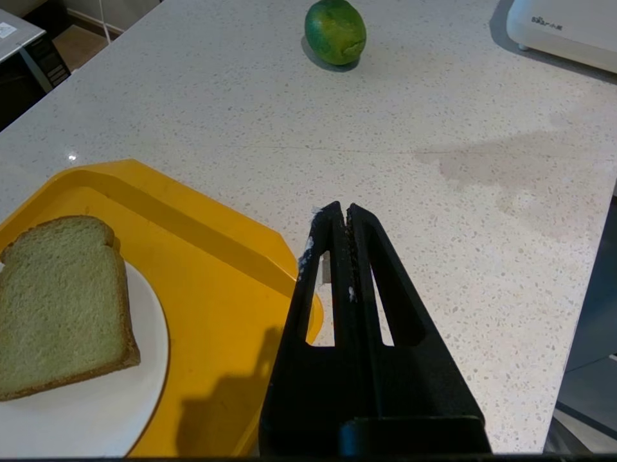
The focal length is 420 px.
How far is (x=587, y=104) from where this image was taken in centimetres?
47.3

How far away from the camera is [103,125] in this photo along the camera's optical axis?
18.10 inches

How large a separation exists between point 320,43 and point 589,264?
0.360m

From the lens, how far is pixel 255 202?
1.337 ft

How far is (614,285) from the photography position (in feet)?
1.944

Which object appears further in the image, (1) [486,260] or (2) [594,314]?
(2) [594,314]

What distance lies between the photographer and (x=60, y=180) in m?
0.404

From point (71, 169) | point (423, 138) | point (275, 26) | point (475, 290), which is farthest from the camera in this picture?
point (275, 26)

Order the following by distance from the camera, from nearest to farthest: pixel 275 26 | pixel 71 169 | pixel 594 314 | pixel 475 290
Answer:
pixel 475 290, pixel 71 169, pixel 275 26, pixel 594 314

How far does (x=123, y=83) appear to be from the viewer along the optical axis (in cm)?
49.3

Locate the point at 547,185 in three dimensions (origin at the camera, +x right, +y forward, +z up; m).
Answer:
(0.241, 0.417, 0.046)

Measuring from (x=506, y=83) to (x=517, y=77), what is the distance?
0.019m

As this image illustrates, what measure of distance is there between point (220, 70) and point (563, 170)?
0.402 meters

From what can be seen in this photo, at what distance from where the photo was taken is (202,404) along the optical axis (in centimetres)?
31.5

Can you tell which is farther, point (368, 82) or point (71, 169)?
point (368, 82)

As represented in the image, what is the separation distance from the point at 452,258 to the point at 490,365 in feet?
0.318

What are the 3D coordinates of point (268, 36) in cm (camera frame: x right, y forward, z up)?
(-5.2, 53.7, 25.3)

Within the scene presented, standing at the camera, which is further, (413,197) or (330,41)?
(330,41)

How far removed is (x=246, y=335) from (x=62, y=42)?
2145 millimetres

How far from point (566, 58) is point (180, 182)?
1.540 feet

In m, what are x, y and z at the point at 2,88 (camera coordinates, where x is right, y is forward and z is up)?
(-1.084, 1.436, 0.503)

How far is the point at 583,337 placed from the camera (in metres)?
0.736

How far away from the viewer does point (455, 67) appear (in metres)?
0.506
